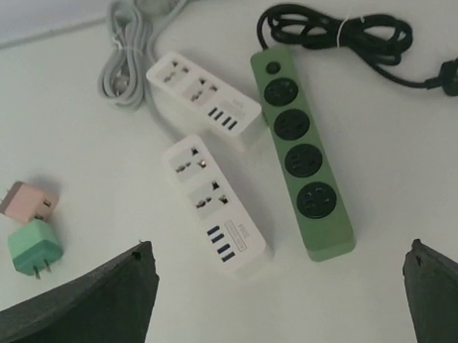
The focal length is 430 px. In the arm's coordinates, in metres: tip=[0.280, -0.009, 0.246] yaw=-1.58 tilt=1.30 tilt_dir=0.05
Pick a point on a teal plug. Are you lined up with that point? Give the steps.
Teal plug: pixel (35, 246)
Going straight down, the gripper lands at: (338, 328)
Gap right in the picture ≈ -0.305 m
Gap up in the picture ≈ 0.083 m
Picture right, in the arm's axes = (cos(yaw), sin(yaw)) = (cos(-1.58), sin(-1.58)) = (-0.009, -1.000)
Picture up, in the arm's axes = (-sin(yaw), cos(yaw)) = (1.000, -0.009)
Move = gap right * picture right + gap up * picture up = -0.305 * (-0.009, -1.000) + 0.083 * (1.000, -0.009) = (0.086, 0.304) m
Goal = tip + move = (0.280, -0.009) + (0.086, 0.304) = (0.366, 0.295) m
Distance to move = sqrt(0.086^2 + 0.304^2) = 0.316 m
Lined up (within 0.02 m)? 0.316 >= 0.02, so no
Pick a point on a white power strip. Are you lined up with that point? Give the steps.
White power strip: pixel (215, 102)
Going straight down, the gripper lands at: (338, 328)
Gap right in the picture ≈ -0.121 m
Gap up in the picture ≈ 0.237 m
Picture right, in the arm's axes = (cos(yaw), sin(yaw)) = (cos(-1.58), sin(-1.58)) = (-0.009, -1.000)
Picture up, in the arm's axes = (-sin(yaw), cos(yaw)) = (1.000, -0.009)
Move = gap right * picture right + gap up * picture up = -0.121 * (-0.009, -1.000) + 0.237 * (1.000, -0.009) = (0.238, 0.119) m
Goal = tip + move = (0.280, -0.009) + (0.238, 0.119) = (0.518, 0.110) m
Distance to move = sqrt(0.238^2 + 0.119^2) = 0.266 m
Lined up (within 0.02 m)? 0.266 >= 0.02, so no
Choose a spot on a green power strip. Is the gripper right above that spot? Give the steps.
Green power strip: pixel (326, 231)
Going straight down, the gripper lands at: (338, 328)
Gap right in the picture ≈ -0.005 m
Gap up in the picture ≈ 0.082 m
Picture right, in the arm's axes = (cos(yaw), sin(yaw)) = (cos(-1.58), sin(-1.58)) = (-0.009, -1.000)
Picture up, in the arm's axes = (-sin(yaw), cos(yaw)) = (1.000, -0.009)
Move = gap right * picture right + gap up * picture up = -0.005 * (-0.009, -1.000) + 0.082 * (1.000, -0.009) = (0.082, 0.004) m
Goal = tip + move = (0.280, -0.009) + (0.082, 0.004) = (0.362, -0.005) m
Distance to move = sqrt(0.082^2 + 0.004^2) = 0.082 m
Lined up (within 0.02 m)? 0.082 >= 0.02, so no
